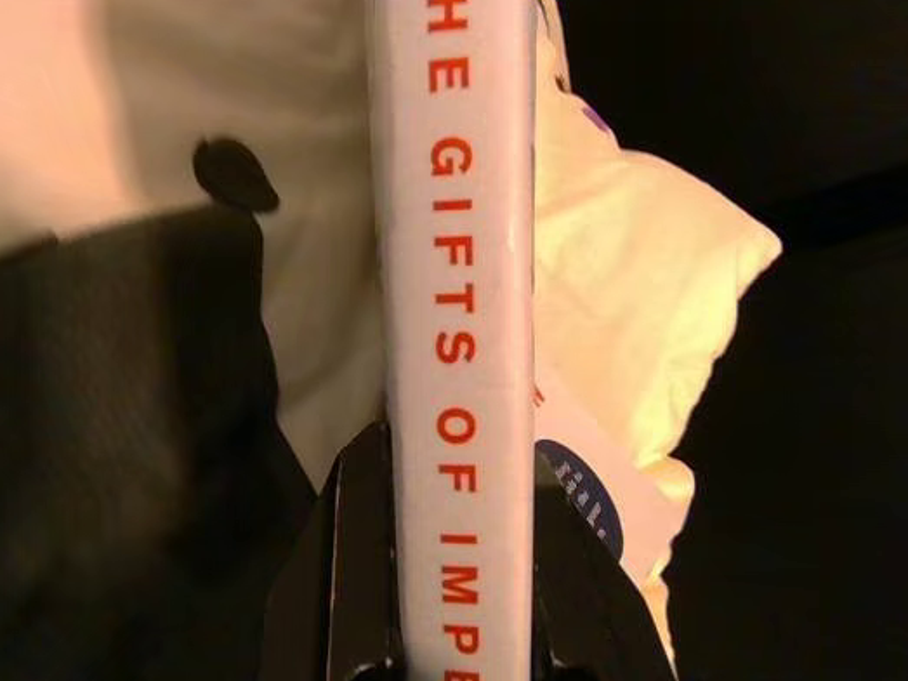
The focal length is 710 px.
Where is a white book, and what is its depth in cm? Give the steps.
Pixel: (450, 7)
Edges: (389, 363), (532, 363)
Span in the image = 532 − 389 = 143 px
Physical span ≈ 1.2 cm
Depth = focal length × physical span / span in the image = 710 × 1.2 / 143 = 6.0 cm
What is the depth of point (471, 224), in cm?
6.1
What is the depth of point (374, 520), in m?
0.077
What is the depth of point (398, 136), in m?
0.061
